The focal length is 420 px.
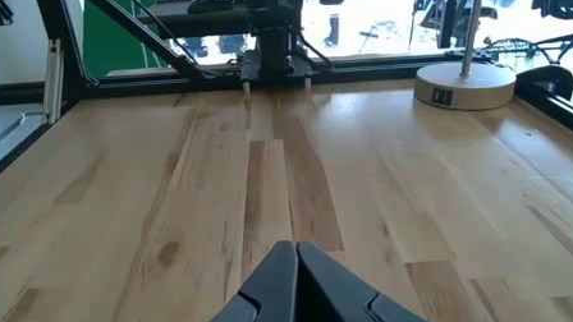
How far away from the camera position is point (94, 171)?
0.501 m

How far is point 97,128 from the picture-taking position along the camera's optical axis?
0.622 metres

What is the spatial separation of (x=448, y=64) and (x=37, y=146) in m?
0.648

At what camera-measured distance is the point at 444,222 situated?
1.284ft

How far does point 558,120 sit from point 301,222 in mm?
410

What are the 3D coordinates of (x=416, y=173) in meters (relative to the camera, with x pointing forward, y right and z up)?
(0.473, 0.143, -0.014)

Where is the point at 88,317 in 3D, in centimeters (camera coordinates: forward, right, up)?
(30.1, -15.1, -11.9)

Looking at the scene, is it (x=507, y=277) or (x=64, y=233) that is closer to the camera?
(x=507, y=277)

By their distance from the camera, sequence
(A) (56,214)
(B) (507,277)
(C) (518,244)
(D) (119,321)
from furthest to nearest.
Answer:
(A) (56,214) → (C) (518,244) → (B) (507,277) → (D) (119,321)

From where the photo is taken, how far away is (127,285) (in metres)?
0.330

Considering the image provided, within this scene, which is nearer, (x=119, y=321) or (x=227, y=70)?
(x=119, y=321)

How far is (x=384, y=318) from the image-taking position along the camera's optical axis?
0.216ft

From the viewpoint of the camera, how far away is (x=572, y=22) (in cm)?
375.1

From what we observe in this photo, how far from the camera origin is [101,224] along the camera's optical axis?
1.323 feet

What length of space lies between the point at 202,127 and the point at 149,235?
0.834 feet

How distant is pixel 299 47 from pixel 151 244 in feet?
1.620

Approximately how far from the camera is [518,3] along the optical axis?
3.497 meters

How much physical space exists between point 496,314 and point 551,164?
0.256 m

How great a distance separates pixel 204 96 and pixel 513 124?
47.4 cm

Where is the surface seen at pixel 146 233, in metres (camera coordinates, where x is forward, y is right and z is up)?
(0.389, -0.135, -0.069)

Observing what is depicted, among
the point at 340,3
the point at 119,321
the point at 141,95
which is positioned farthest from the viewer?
the point at 141,95

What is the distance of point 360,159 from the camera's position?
505mm

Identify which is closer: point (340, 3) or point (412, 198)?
point (412, 198)
